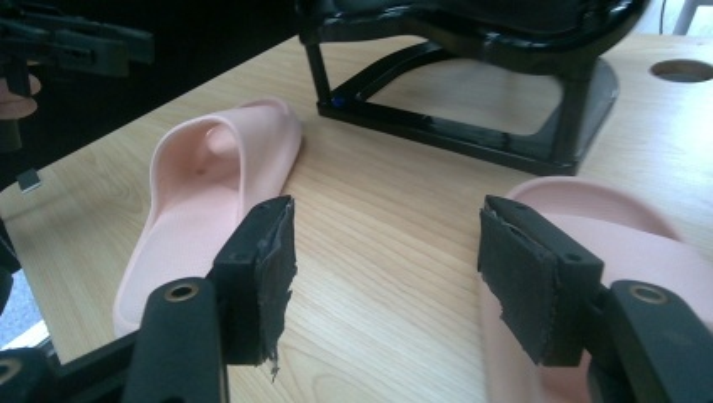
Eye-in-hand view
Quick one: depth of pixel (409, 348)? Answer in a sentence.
Pixel (409, 348) has a depth from the camera of 20.0 cm.

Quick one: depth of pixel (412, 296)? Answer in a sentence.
Pixel (412, 296) has a depth from the camera of 22.3 cm.

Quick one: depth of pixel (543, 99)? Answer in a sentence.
Pixel (543, 99) has a depth from the camera of 35.1 cm.

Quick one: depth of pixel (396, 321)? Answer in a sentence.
Pixel (396, 321) has a depth from the camera of 21.3 cm.

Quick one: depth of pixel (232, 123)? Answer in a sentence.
Pixel (232, 123) has a depth from the camera of 27.6 cm.

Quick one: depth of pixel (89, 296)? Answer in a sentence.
Pixel (89, 296) has a depth from the camera of 27.4 cm.

